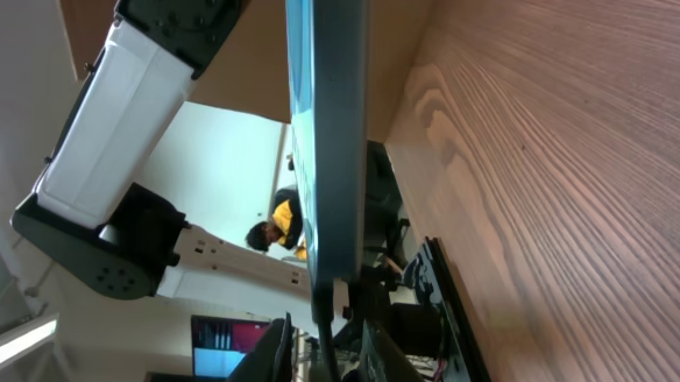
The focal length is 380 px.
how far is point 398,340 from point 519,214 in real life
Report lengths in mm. They're about 198 millimetres apart.
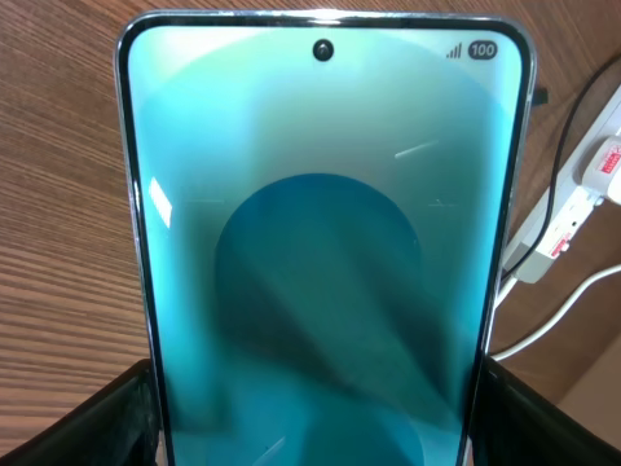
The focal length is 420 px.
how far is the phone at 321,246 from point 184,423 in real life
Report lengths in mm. They're about 52 millimetres apart.
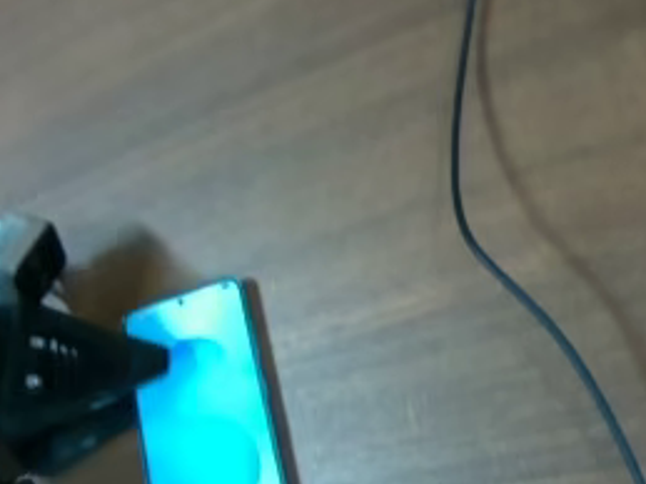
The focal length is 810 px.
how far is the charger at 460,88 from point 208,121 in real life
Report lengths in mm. They're about 158 millimetres apart.
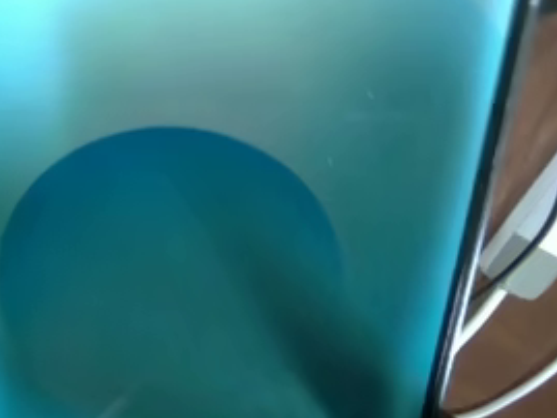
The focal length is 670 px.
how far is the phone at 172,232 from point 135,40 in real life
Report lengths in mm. They're about 22 millimetres apart.
